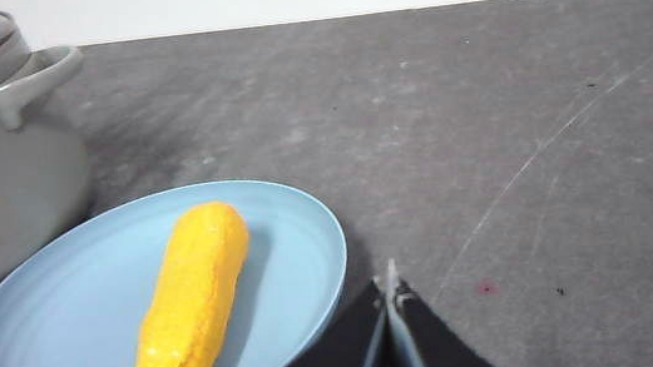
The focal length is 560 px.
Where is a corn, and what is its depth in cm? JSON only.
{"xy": [192, 297], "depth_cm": 27.0}
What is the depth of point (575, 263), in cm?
30.2
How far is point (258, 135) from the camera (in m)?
0.490
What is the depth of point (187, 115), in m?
0.552
